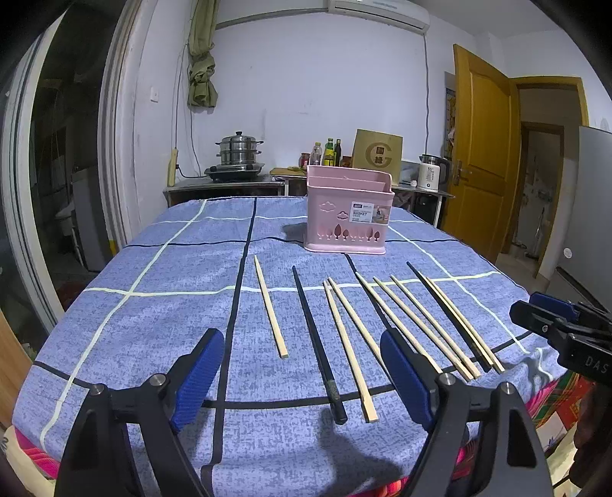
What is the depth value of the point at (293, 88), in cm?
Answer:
roughly 135.7 cm
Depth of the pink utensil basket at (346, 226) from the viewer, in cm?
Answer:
roughly 38.3 cm
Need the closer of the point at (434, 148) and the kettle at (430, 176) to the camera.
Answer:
the kettle at (430, 176)
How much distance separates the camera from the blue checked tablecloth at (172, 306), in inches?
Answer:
roughly 9.5 in
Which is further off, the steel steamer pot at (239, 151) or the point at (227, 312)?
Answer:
the steel steamer pot at (239, 151)
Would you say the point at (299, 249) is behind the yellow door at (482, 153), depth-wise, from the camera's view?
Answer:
no
